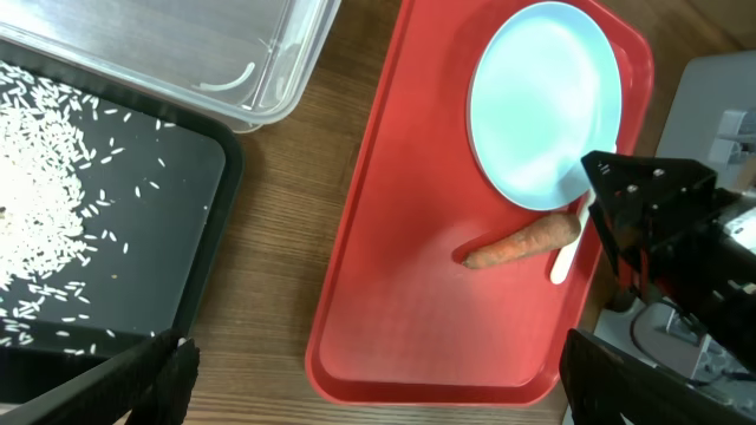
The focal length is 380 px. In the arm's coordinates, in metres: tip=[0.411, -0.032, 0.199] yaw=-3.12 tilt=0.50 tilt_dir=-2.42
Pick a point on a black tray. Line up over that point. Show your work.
Black tray: at (145, 283)
Going straight down, the gripper lands at: (269, 221)
Error right in the picture ~ -0.083 m
Error up in the picture ~ -0.037 m
Picture right, in the arm's axes = (cos(yaw), sin(yaw)) = (cos(-3.12), sin(-3.12)) = (-1.000, -0.022)
Picture up, in the arm's axes = (-sin(yaw), cos(yaw)) = (0.022, -1.000)
Move = error right * picture right + error up * picture up = -0.083 * (-1.000, -0.022) + (-0.037) * (0.022, -1.000) = (0.082, 0.039) m
New position = tip + move = (0.411, -0.032) + (0.082, 0.039) = (0.493, 0.007) m
Length of the move = sqrt(0.082**2 + 0.039**2) = 0.091 m
Lined up to begin with (within 0.02 m)? 0.091 >= 0.02, so no
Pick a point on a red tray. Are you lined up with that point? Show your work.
Red tray: at (440, 334)
Going straight down, the gripper lands at: (269, 221)
Error right in the picture ~ 0.153 m
Error up in the picture ~ -0.116 m
Picture right, in the arm's axes = (cos(yaw), sin(yaw)) = (cos(-3.12), sin(-3.12)) = (-1.000, -0.022)
Picture up, in the arm's axes = (-sin(yaw), cos(yaw)) = (0.022, -1.000)
Move = error right * picture right + error up * picture up = 0.153 * (-1.000, -0.022) + (-0.116) * (0.022, -1.000) = (-0.156, 0.113) m
New position = tip + move = (0.411, -0.032) + (-0.156, 0.113) = (0.255, 0.081) m
Length of the move = sqrt((-0.156)**2 + 0.113**2) = 0.193 m
Lined up (within 0.02 m)? 0.193 >= 0.02, so no
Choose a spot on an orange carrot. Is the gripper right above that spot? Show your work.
Orange carrot: at (552, 231)
Going straight down, the gripper lands at: (269, 221)
Error right in the picture ~ 0.251 m
Error up in the picture ~ -0.018 m
Picture right, in the arm's axes = (cos(yaw), sin(yaw)) = (cos(-3.12), sin(-3.12)) = (-1.000, -0.022)
Picture up, in the arm's axes = (-sin(yaw), cos(yaw)) = (0.022, -1.000)
Move = error right * picture right + error up * picture up = 0.251 * (-1.000, -0.022) + (-0.018) * (0.022, -1.000) = (-0.251, 0.012) m
New position = tip + move = (0.411, -0.032) + (-0.251, 0.012) = (0.160, -0.020) m
Length of the move = sqrt((-0.251)**2 + 0.012**2) = 0.251 m
Lined up (within 0.02 m)? 0.251 >= 0.02, so no
